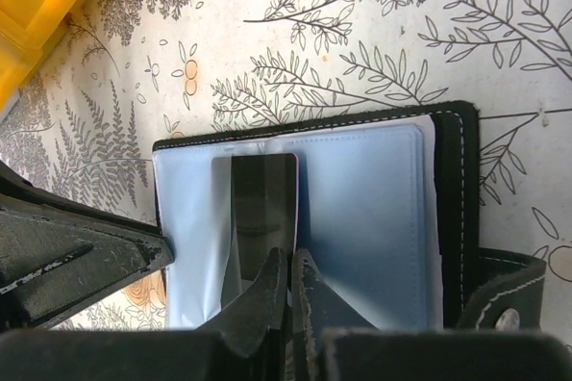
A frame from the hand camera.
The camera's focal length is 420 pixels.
### How far do the fingertips need to slide left or right to match up with the card holder at column 477, row 269?
Right: 0.053 m.

